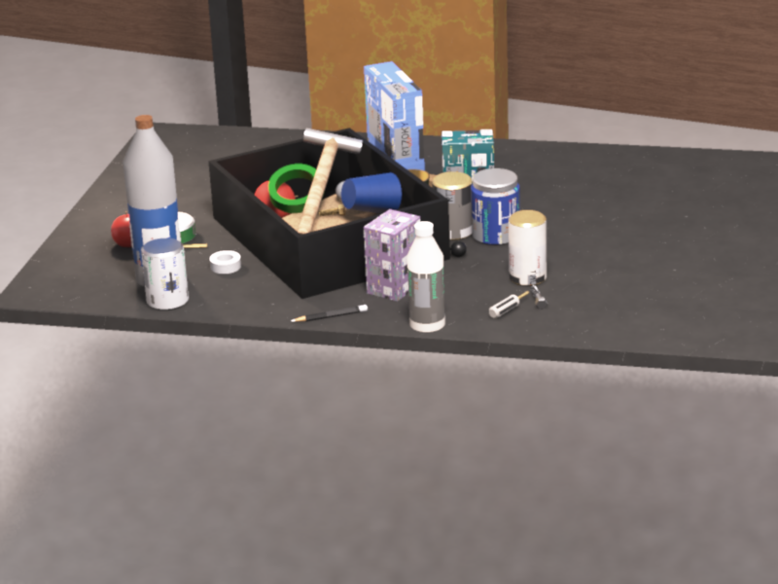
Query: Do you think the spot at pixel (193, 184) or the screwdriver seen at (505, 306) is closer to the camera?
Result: screwdriver seen at (505, 306)
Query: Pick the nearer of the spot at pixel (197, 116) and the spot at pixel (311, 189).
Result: spot at pixel (311, 189)
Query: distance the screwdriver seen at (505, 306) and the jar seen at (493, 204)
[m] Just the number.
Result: 0.28
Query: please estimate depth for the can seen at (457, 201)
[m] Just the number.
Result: 3.74
